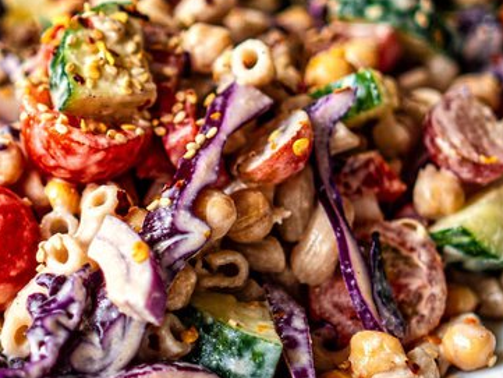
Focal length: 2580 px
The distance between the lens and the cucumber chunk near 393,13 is 58.9cm.
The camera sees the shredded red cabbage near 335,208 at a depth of 54.7cm.
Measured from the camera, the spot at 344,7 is 59.1cm away.
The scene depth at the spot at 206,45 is 56.6cm.
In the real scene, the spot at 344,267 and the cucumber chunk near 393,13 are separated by 7.3cm, point to point.
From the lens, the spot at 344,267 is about 54.4cm away.
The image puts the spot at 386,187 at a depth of 56.3cm.
